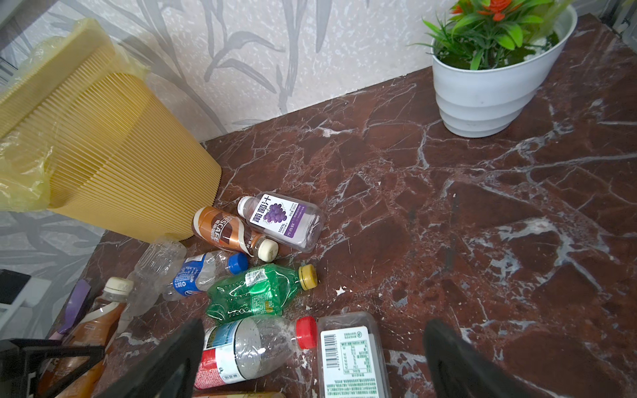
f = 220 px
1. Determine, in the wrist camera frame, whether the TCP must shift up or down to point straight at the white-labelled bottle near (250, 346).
down
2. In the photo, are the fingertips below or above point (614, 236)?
below
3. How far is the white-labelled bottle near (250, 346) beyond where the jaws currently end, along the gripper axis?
97 mm
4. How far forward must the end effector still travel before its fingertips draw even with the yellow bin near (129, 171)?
272 mm
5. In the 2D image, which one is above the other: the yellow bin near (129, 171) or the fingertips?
the yellow bin near (129, 171)
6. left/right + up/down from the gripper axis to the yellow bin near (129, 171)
277 mm to the left; 32 mm down
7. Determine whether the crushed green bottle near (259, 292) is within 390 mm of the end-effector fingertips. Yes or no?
yes
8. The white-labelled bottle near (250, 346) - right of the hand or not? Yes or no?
no
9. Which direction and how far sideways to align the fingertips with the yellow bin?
277 mm to the left
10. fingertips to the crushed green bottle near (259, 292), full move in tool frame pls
67 mm to the left; 159 mm down; 164 mm forward
